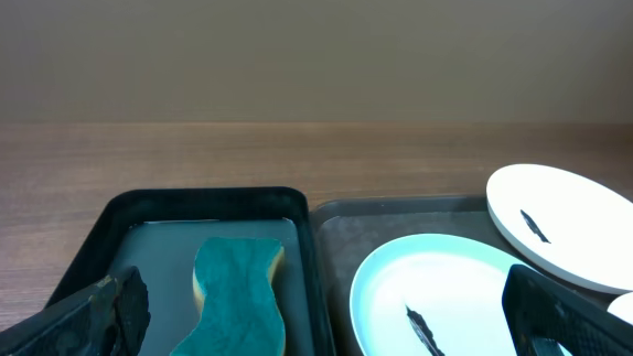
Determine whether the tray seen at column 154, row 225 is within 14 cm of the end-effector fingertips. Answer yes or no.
no
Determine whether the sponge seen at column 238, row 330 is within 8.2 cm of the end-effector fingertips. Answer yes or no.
no
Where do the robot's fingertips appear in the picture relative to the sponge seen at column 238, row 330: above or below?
above
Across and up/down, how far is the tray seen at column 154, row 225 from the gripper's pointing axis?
left by 17.1 cm / down by 14.5 cm
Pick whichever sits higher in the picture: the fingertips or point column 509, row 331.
the fingertips
